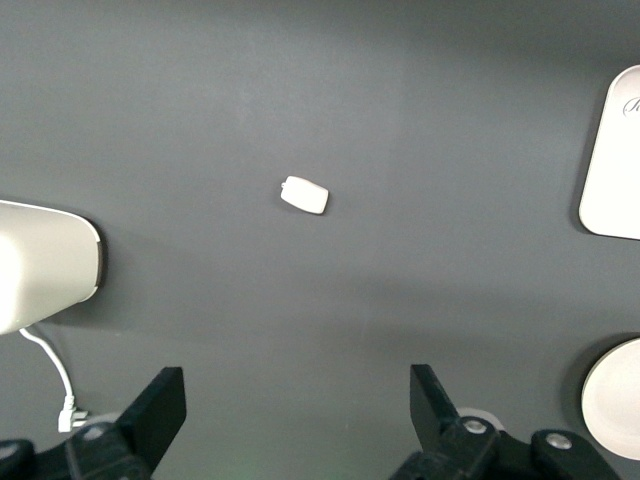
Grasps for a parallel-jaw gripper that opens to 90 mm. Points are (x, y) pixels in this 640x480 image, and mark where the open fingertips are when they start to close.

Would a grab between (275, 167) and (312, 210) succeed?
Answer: No

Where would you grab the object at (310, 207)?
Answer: [[297, 212], [311, 174]]

